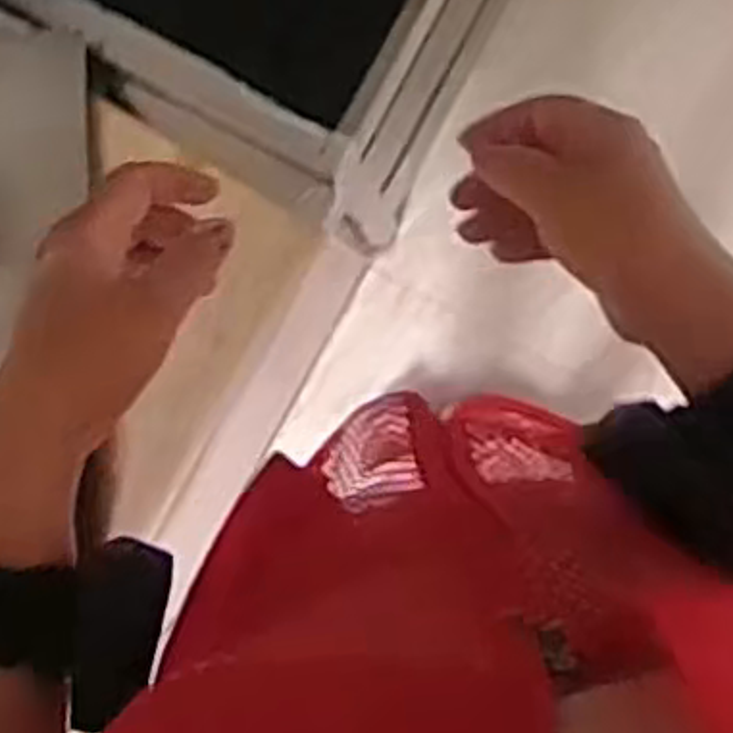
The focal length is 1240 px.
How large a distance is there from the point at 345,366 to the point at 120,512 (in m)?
0.809

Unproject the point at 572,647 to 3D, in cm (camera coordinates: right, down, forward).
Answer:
(6.3, 8.6, 39.4)

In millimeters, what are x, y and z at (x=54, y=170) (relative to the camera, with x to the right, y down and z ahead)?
(-177, -111, 684)

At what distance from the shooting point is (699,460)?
1.651 ft

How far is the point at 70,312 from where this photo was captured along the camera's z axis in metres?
0.490

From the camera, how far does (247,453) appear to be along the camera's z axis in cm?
133.6

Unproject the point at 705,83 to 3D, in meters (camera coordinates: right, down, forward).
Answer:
(0.410, -0.344, 1.514)

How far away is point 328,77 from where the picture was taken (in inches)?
32.01

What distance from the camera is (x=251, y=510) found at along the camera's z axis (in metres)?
0.519

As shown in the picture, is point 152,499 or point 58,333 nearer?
point 58,333

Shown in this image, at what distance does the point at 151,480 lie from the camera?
66.5cm

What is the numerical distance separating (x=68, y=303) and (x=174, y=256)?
4.8 centimetres

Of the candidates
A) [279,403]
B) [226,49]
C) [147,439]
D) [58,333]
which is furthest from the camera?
[279,403]

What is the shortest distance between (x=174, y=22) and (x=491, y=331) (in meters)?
0.723

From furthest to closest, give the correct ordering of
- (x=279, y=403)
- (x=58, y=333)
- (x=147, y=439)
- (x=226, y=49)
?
(x=279, y=403) → (x=226, y=49) → (x=147, y=439) → (x=58, y=333)

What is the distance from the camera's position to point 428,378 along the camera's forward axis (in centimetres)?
146.9

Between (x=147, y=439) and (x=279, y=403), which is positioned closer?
(x=147, y=439)

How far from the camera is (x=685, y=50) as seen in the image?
1.499 metres

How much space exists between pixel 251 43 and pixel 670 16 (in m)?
0.822

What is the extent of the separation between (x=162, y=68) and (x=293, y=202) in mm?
108

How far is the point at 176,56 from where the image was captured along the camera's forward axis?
680 millimetres

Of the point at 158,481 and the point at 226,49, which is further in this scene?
the point at 226,49

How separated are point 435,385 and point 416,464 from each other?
882mm
